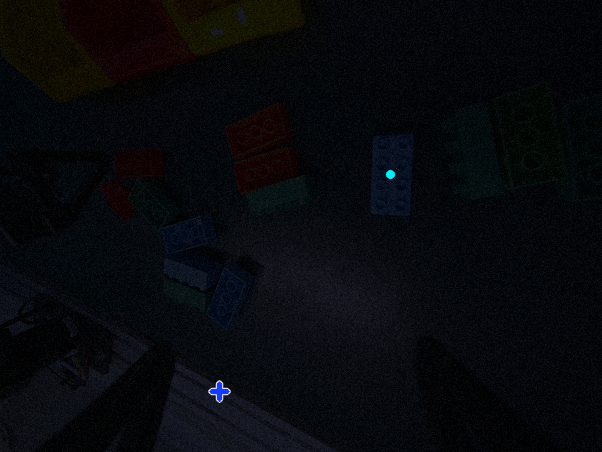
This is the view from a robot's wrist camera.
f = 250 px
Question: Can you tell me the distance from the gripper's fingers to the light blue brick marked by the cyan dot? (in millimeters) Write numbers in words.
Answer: one hundred seventy-one millimetres

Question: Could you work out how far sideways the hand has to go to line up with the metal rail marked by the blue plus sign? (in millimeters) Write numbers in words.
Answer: left by eighty-one millimetres

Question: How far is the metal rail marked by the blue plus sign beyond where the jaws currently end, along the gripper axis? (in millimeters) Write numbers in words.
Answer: one hundred thirty-seven millimetres

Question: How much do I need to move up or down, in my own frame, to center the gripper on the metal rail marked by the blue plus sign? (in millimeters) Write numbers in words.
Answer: down by two hundred fifty-nine millimetres

